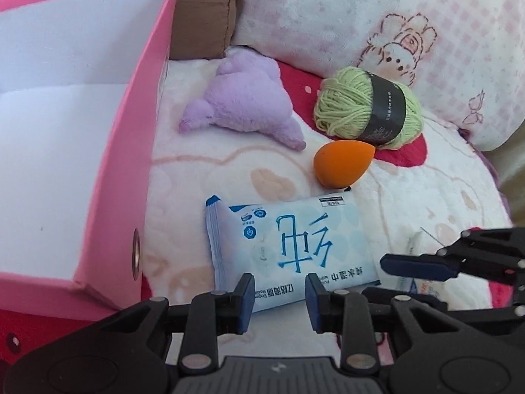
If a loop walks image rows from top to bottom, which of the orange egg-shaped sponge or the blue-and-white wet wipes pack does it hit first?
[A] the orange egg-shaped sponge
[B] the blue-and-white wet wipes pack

[A] the orange egg-shaped sponge

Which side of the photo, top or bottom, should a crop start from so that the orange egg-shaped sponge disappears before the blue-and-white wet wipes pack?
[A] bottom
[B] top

[B] top

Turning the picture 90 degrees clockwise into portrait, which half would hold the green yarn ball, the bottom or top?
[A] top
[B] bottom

[B] bottom

